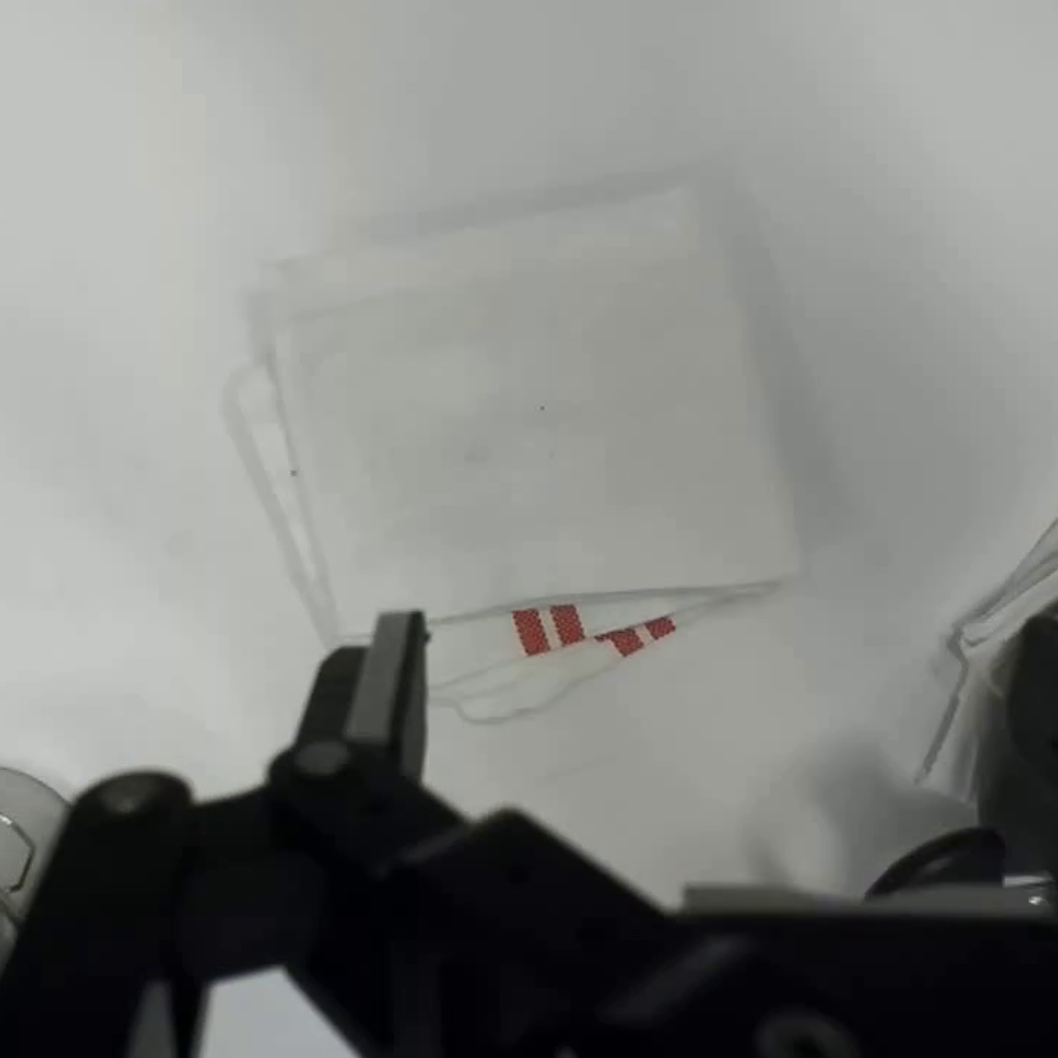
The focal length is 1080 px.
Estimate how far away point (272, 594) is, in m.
0.420
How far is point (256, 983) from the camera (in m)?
0.477
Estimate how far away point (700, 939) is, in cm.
8.5
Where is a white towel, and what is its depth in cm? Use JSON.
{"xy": [520, 387], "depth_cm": 38.8}
